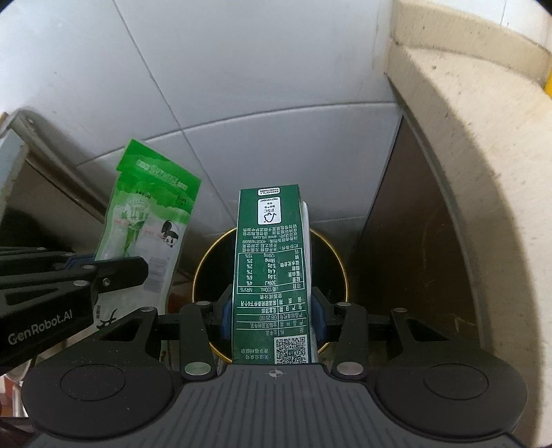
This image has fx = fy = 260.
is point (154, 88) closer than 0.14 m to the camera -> no
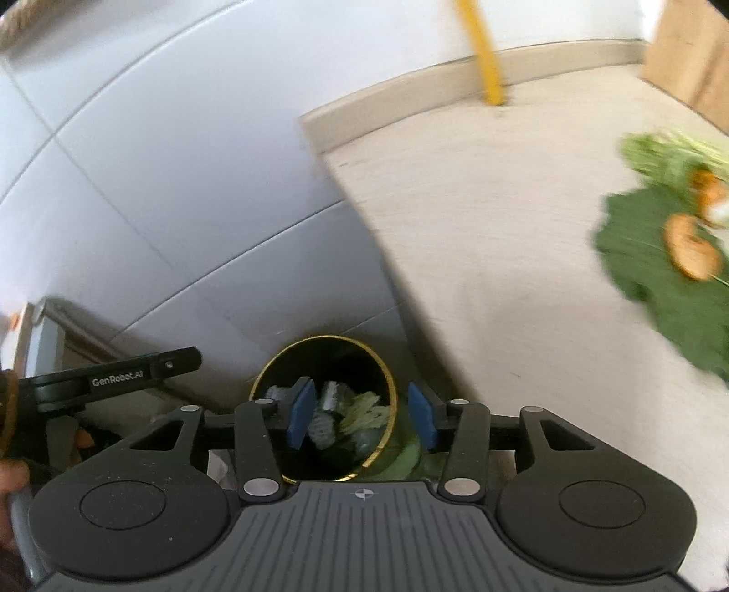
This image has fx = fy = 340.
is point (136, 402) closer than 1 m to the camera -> yes
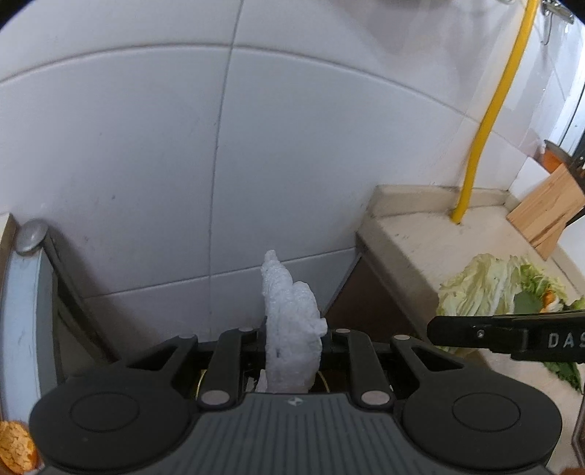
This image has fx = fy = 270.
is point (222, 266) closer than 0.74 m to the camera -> yes
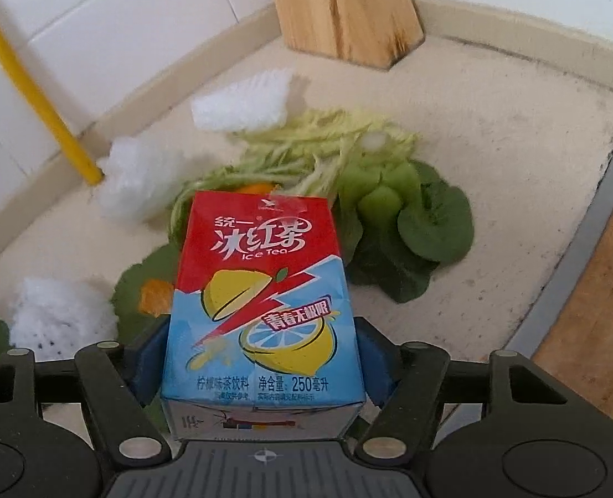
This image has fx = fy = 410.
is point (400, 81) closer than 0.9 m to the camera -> yes
